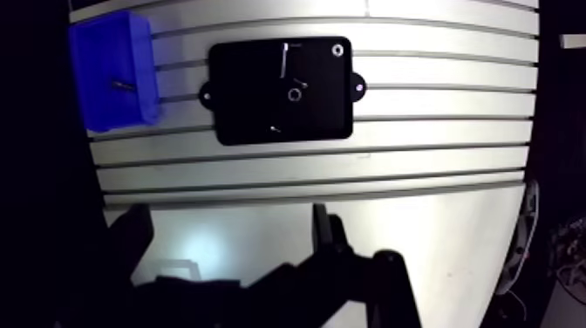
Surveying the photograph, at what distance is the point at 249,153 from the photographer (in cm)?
51.4

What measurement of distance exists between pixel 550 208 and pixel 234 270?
2.053 m

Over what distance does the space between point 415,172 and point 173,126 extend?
0.396 metres

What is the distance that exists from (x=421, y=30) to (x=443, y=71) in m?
0.074

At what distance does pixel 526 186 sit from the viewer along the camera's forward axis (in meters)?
0.536

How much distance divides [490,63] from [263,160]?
16.10 inches

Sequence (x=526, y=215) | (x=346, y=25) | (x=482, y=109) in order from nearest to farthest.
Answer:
(x=346, y=25) < (x=482, y=109) < (x=526, y=215)

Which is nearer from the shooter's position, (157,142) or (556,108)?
(157,142)

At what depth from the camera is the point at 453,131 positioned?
0.502 m

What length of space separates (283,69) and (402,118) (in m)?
0.199

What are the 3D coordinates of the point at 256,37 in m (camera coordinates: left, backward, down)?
(0.047, -0.448, -0.193)

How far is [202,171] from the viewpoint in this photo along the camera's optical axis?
0.524 meters

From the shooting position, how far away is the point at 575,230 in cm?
160.4

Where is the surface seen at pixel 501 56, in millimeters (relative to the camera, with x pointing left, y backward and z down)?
(-354, -451, -195)

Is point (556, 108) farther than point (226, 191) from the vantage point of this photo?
Yes

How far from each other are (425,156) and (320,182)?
18.1 centimetres

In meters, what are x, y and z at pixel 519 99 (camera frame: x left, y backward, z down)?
(-0.406, -0.479, -0.130)

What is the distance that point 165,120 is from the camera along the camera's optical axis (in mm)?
492

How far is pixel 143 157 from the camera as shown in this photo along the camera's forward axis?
513mm

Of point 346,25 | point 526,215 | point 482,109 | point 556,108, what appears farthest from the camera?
point 556,108

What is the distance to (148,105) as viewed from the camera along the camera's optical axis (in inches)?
16.99

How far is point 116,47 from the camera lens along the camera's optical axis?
0.440m

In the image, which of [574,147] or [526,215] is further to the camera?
[574,147]
